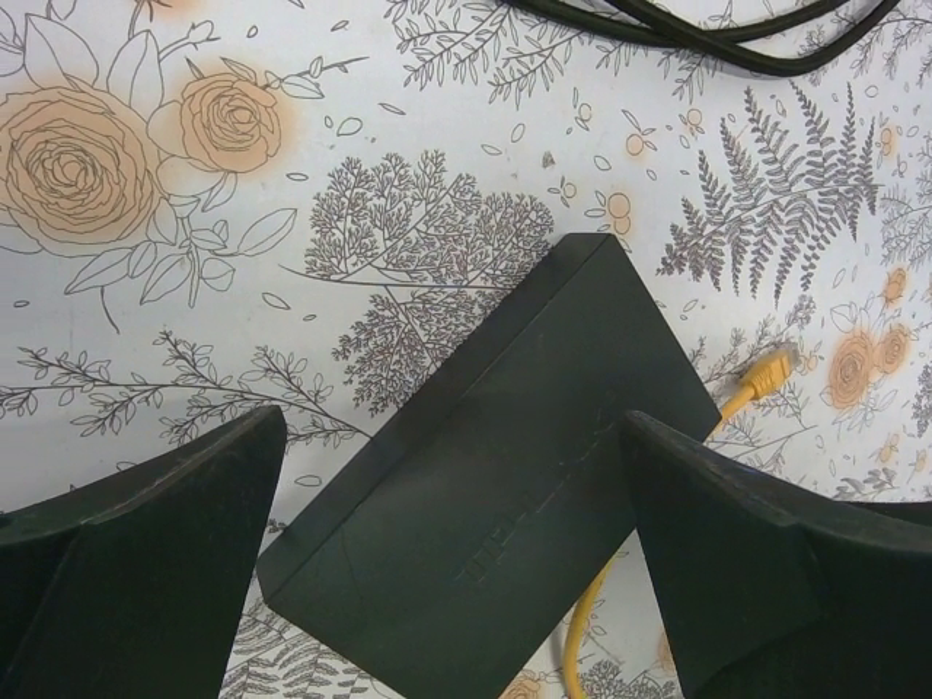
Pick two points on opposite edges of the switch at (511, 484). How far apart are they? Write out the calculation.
Actual size ≈ 15.2 cm
Opposite edges: (348, 656), (666, 323)
Size in pixels = √((666 - 348)² + (656 - 323)²) = 460 px
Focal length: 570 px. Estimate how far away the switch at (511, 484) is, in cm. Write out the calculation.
Distance = focal length · actual size / size in pixels = 570 · 15.2 / 460 = 18.8 cm
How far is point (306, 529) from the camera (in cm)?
17.5
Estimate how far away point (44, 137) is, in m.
0.139
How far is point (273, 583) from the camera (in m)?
0.164
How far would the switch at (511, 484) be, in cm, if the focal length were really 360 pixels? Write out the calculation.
Distance = focal length · actual size / size in pixels = 360 · 15.2 / 460 = 11.9 cm
